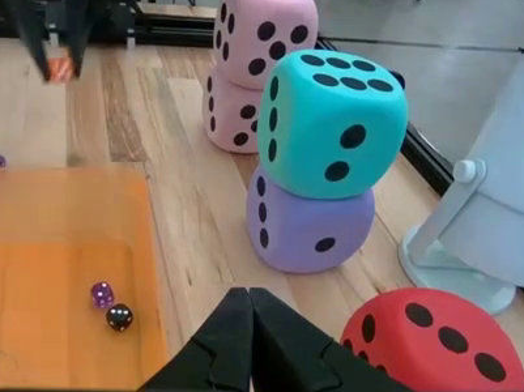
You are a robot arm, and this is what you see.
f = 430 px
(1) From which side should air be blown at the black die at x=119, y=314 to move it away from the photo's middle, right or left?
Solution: right
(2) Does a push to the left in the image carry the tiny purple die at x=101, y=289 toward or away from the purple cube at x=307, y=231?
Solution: away from
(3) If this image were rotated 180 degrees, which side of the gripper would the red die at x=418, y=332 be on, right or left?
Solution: left
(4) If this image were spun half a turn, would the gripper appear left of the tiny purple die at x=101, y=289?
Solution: yes
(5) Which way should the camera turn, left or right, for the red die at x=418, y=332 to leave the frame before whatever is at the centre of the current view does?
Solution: left
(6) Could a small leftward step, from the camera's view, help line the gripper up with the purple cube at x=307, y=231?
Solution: no
